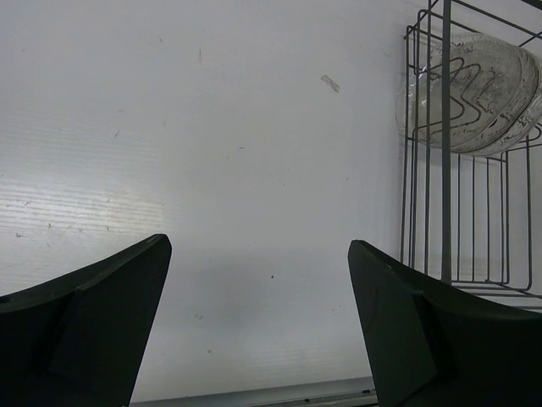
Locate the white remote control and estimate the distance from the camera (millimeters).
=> Not in frame.
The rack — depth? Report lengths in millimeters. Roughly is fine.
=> 367
